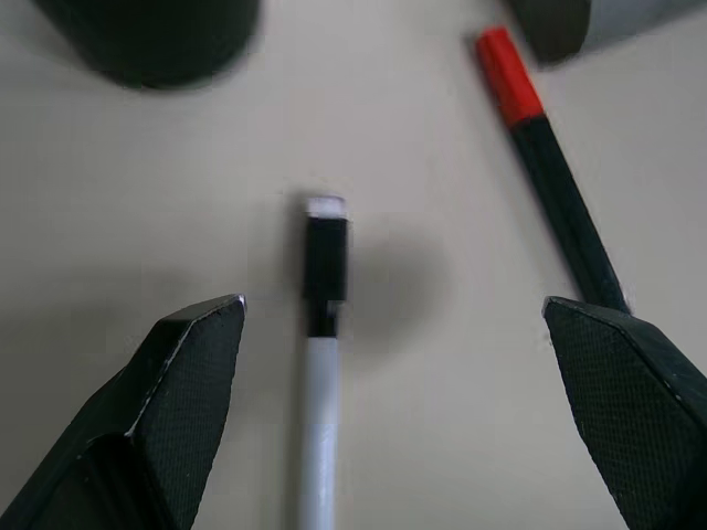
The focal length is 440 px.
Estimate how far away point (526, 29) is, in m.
0.146
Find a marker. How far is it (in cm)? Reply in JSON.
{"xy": [521, 109], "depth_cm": 13.8}
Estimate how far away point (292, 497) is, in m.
0.117
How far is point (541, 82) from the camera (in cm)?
15.1
